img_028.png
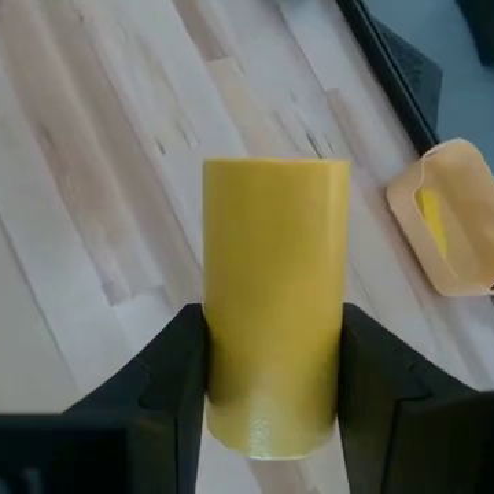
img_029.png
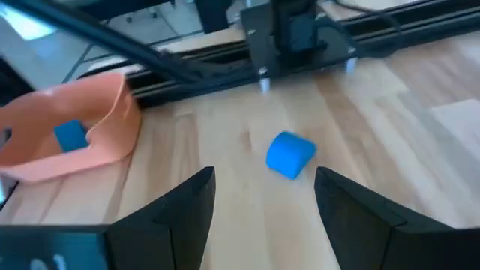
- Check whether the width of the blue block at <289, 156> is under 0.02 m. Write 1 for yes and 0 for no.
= 0
